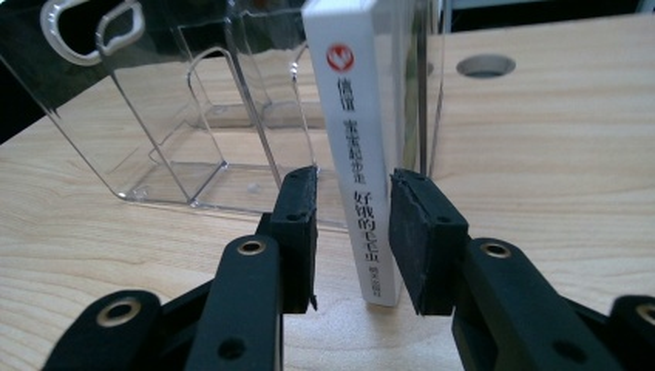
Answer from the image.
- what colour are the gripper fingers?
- Black
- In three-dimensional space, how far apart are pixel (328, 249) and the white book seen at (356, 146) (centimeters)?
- 11.4 cm
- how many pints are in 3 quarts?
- There are 6 pints in 3 quarts.
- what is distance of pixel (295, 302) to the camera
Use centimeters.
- 7.9 cm
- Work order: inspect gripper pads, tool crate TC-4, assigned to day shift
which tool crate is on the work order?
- TC-4
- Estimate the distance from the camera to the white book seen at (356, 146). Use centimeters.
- 8.9 cm
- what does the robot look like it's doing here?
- Gripping a book by its spine
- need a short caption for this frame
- Gripper jaws around a slim book beside a clear organizer
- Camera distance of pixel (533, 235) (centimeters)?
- 17.1 cm
